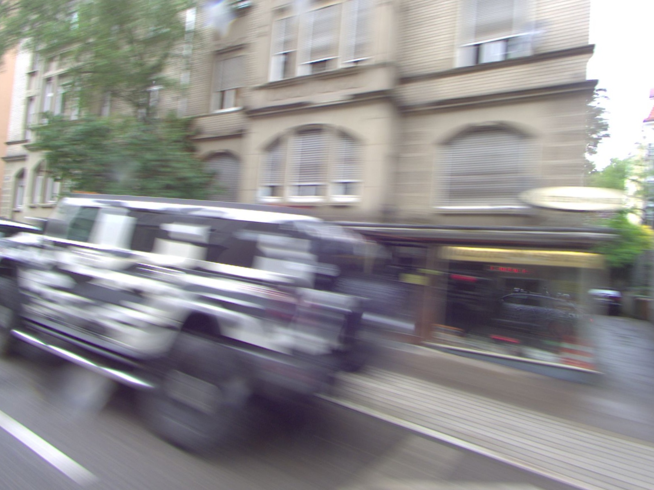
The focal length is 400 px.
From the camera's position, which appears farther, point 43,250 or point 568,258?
point 568,258

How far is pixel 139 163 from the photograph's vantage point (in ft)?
28.4

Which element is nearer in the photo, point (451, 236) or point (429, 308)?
point (451, 236)

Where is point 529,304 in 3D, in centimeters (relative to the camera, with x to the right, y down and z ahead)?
(421, 119, 846)

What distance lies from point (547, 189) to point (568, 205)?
179 centimetres

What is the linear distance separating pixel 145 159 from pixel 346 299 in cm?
744

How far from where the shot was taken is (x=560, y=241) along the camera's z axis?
6.75 meters

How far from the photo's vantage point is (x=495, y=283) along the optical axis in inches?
353

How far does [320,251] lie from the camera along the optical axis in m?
3.36

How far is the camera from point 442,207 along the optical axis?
10.1 meters

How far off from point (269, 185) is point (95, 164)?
4370 mm

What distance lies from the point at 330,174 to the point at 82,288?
729cm

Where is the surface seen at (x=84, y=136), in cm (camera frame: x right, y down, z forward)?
(-534, -230, 882)

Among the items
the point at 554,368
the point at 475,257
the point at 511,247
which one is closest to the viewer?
the point at 554,368

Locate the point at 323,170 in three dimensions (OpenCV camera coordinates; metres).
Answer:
(-0.08, -1.86, 10.54)

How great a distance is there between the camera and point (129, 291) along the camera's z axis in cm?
353

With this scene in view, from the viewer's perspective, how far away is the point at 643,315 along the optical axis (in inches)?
705

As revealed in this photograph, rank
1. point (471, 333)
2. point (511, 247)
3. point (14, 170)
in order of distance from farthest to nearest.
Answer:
point (14, 170), point (471, 333), point (511, 247)

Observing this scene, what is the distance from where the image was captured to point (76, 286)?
387cm

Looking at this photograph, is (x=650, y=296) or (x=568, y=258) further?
(x=650, y=296)

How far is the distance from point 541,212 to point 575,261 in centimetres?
173

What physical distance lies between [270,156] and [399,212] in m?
4.00

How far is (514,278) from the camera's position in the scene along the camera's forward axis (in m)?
8.74
